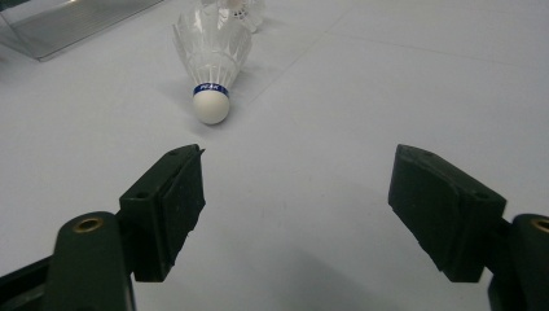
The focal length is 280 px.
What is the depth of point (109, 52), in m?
0.37
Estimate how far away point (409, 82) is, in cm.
26.2
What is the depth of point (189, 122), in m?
0.25
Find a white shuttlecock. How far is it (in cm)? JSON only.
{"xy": [212, 38], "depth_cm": 25.6}
